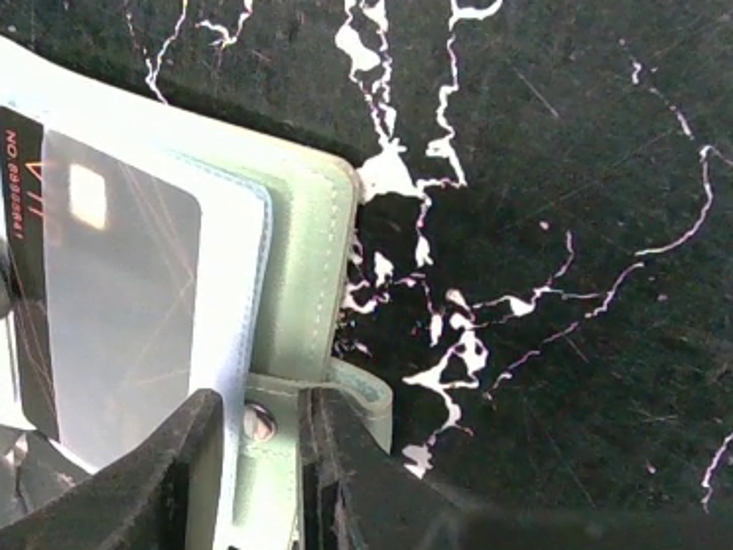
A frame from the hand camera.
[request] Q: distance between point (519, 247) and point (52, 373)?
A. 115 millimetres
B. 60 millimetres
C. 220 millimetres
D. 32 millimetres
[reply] A.
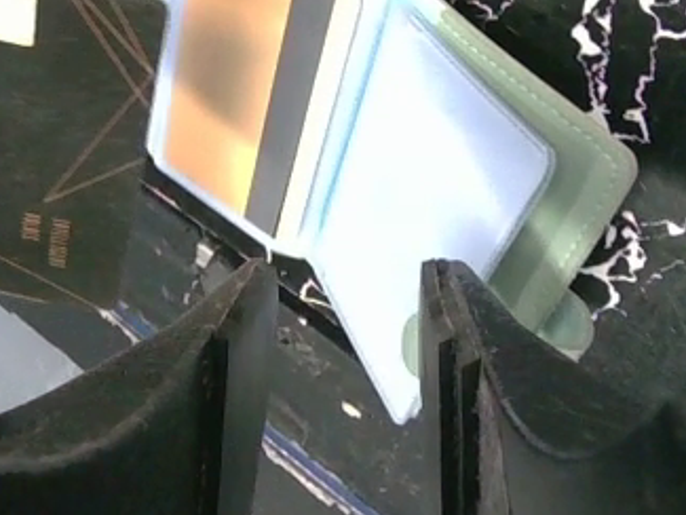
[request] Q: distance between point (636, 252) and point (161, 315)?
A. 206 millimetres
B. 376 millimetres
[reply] A.
